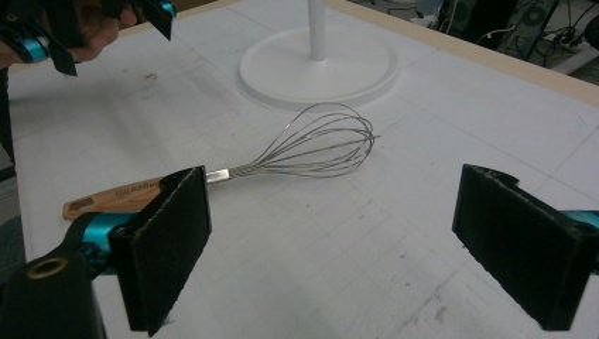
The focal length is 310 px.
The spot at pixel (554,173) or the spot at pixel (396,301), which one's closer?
The spot at pixel (396,301).
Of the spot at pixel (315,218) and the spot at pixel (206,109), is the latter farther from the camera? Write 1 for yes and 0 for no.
1
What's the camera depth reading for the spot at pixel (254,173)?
About 280 mm.
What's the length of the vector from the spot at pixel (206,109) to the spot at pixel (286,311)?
About 249 mm.
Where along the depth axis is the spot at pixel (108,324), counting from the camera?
About 196 mm.
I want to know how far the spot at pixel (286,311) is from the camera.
About 195 mm.
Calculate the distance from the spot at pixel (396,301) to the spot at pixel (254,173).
About 156 mm.
